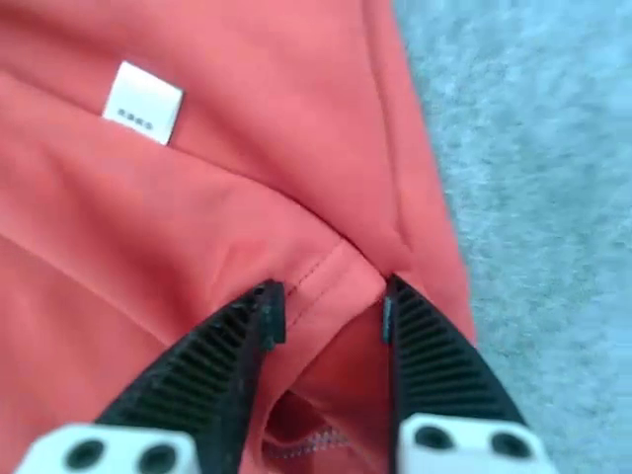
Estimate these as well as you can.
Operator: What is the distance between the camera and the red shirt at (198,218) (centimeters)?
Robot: 13.2
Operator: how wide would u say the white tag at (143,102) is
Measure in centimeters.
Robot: 1.9
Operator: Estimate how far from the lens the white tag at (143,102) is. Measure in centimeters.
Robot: 12.4
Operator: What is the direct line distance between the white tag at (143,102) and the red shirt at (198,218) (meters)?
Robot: 0.035
